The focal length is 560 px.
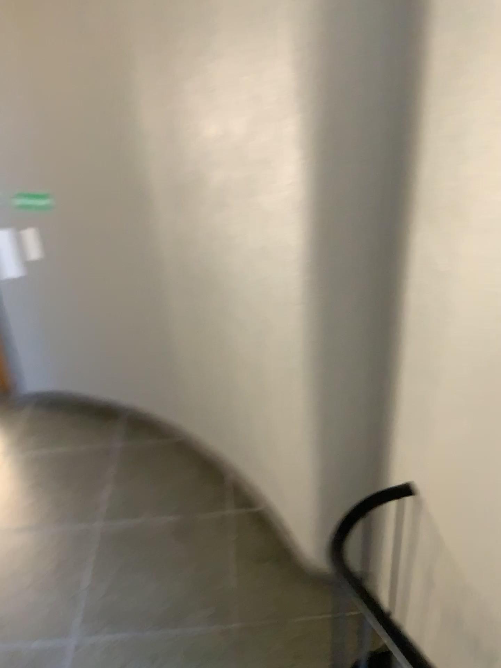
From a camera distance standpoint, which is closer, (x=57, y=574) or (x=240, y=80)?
(x=240, y=80)

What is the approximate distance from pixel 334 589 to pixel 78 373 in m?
2.40

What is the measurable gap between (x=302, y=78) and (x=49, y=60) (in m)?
1.85

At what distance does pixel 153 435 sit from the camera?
3740mm

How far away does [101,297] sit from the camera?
3.58 meters

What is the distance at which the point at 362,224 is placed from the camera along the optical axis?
190 centimetres

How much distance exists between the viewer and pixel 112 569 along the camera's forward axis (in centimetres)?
278

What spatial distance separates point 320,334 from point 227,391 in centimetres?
104

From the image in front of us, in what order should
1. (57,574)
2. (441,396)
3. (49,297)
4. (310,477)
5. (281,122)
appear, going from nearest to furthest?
1. (441,396)
2. (281,122)
3. (310,477)
4. (57,574)
5. (49,297)

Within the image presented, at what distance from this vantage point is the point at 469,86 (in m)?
1.27

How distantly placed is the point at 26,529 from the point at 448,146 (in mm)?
2845

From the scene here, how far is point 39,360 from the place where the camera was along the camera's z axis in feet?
13.4

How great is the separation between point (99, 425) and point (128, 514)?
0.92 metres

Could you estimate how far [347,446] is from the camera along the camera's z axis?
91.3 inches

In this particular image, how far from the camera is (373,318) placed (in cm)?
205

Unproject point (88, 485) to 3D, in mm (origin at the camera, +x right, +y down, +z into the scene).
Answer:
(-958, 946, 3336)

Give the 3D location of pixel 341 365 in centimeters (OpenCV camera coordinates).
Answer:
(36, 15, 216)

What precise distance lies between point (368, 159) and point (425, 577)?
1.37 metres

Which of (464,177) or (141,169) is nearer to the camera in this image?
(464,177)

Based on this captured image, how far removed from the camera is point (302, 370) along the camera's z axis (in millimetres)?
2264

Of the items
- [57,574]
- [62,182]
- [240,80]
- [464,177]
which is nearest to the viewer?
[464,177]

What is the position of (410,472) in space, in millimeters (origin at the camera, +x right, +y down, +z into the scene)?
(545, 495, 1901)

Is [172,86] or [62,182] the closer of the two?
[172,86]
